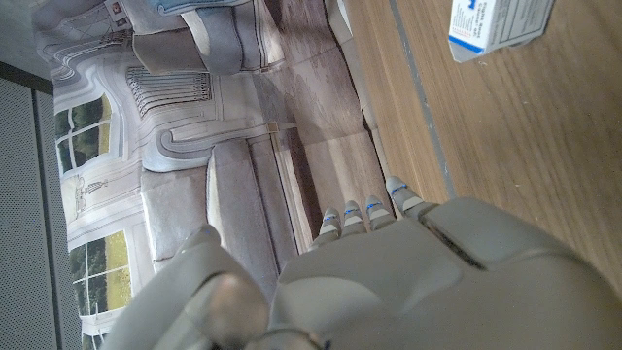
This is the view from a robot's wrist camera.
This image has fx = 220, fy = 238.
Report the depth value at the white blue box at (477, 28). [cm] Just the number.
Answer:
11.3
